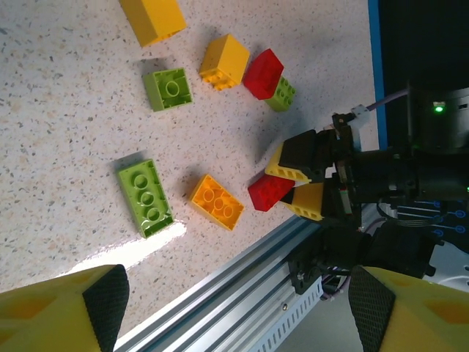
Ignore everything else; how wide is the yellow brick near [225, 60] (centimetres)? Tell me briefly.
4.2 cm or so.

Does the yellow brick near [225, 60] or the long green brick near [281, 102] sit farther from the camera? Tell me briefly.
Probably the long green brick.

